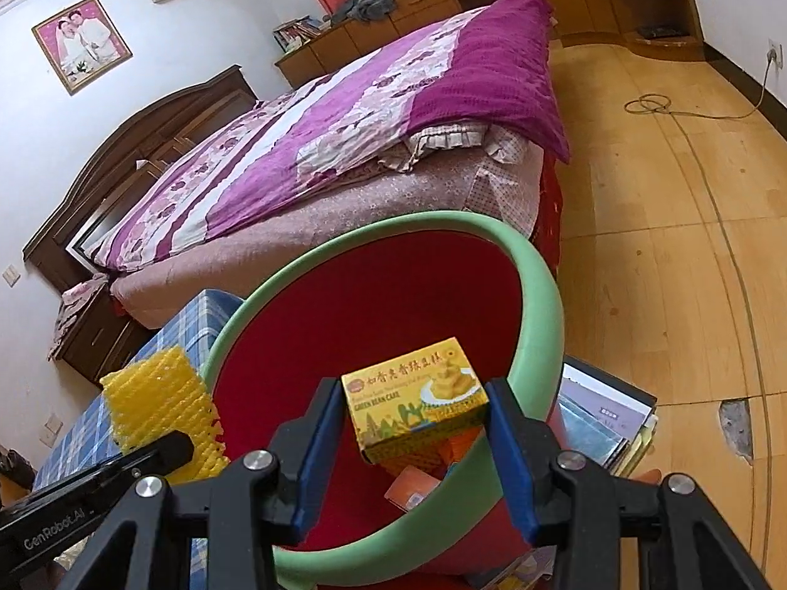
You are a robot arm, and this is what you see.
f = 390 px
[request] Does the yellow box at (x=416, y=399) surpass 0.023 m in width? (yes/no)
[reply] yes
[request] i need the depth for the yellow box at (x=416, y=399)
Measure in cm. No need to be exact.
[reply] 11
